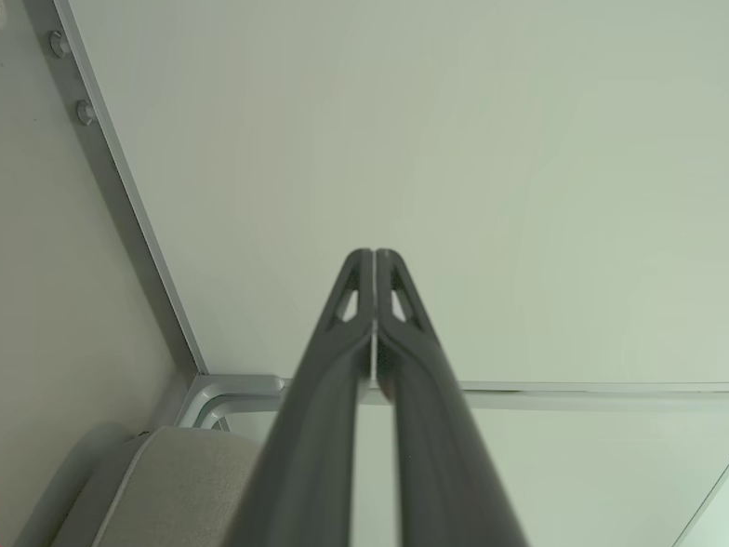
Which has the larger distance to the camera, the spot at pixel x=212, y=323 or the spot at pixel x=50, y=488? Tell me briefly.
The spot at pixel x=212, y=323, I'd say.
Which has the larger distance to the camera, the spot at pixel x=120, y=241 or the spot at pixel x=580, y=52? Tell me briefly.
The spot at pixel x=120, y=241, I'd say.
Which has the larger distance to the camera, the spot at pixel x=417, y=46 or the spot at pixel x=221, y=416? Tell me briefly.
The spot at pixel x=221, y=416, I'd say.
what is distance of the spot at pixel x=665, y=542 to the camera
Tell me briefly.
The depth is 119.7 centimeters.
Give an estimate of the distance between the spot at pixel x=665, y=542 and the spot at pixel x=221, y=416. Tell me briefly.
My estimate is 118.2 centimeters.
